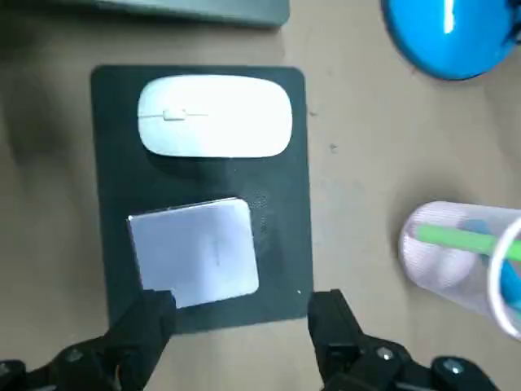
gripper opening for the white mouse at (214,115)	5.8 cm.
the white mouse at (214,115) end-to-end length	11.2 cm.
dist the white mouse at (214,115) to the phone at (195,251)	10.1 cm.
